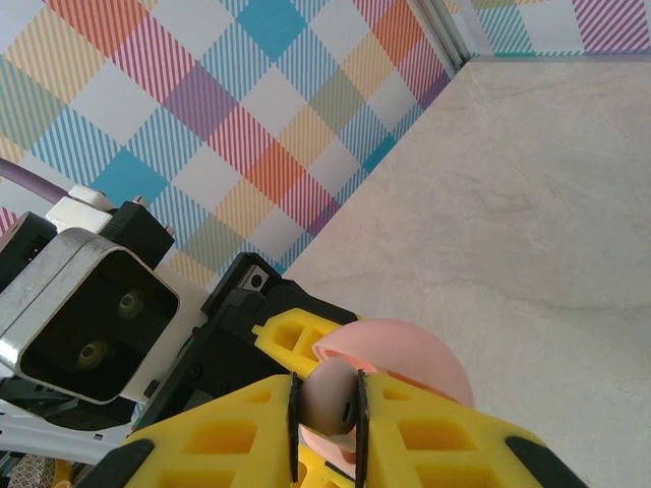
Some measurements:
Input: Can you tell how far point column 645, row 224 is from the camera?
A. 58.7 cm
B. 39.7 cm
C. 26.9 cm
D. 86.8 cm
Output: B
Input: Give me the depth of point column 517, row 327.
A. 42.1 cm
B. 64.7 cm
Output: A
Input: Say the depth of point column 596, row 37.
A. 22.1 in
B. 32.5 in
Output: A
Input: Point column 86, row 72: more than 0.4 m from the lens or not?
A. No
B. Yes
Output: B
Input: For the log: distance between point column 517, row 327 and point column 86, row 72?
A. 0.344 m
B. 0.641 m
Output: B
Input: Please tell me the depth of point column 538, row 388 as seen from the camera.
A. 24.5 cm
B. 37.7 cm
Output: B
